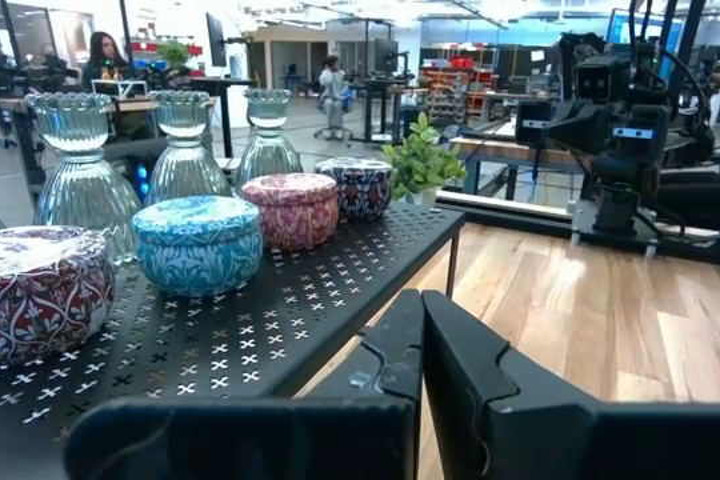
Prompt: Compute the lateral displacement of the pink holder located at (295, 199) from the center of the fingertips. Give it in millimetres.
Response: left: 64 mm

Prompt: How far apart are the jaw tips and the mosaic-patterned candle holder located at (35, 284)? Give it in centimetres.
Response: 15.0 cm

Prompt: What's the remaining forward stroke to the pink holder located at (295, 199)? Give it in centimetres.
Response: 15.7 cm

